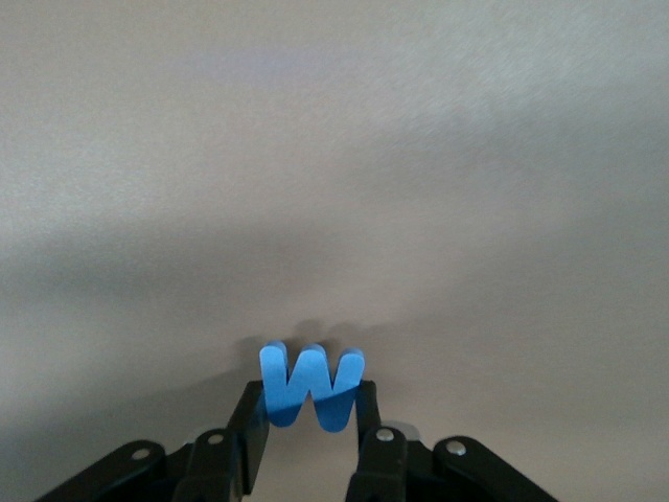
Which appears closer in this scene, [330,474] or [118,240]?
[118,240]

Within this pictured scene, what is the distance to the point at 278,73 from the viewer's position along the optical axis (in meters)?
0.156

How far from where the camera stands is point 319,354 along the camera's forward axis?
0.144 m

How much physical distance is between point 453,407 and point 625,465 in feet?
0.302

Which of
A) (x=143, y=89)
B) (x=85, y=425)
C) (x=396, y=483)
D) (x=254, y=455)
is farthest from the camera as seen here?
(x=85, y=425)

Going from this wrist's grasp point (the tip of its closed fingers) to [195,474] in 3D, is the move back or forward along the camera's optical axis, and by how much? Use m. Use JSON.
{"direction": "back", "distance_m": 0.069}

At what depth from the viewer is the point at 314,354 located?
0.472 ft

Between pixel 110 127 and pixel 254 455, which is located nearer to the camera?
pixel 254 455

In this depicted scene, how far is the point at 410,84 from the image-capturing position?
158 mm

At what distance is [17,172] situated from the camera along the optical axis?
159 mm

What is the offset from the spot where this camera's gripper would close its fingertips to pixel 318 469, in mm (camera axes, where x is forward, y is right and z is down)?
(24, 2, 41)

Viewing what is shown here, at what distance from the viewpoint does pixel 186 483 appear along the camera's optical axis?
89 millimetres

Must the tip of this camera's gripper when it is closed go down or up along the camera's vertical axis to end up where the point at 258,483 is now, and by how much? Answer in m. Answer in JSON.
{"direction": "down", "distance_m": 0.048}

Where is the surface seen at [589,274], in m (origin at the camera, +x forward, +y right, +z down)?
(0.175, 0.110, 0.010)

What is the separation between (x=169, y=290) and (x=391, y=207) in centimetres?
9.9

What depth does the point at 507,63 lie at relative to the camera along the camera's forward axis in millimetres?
158

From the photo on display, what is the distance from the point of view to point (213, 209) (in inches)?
6.47

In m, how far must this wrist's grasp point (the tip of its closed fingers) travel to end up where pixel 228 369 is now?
0.040

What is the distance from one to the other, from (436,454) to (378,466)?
0.058ft

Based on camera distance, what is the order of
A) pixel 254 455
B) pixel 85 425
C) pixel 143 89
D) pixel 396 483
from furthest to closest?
pixel 85 425 → pixel 143 89 → pixel 254 455 → pixel 396 483

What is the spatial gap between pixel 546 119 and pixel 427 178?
5.3 centimetres

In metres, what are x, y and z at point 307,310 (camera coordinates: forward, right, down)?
(0.174, -0.012, 0.025)

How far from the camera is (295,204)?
16.5 cm

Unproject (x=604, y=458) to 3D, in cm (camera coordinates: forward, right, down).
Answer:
(19.2, 12.8, 9.9)

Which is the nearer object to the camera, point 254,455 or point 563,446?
point 254,455

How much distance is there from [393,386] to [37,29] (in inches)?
7.91

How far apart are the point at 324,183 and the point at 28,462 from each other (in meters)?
0.184
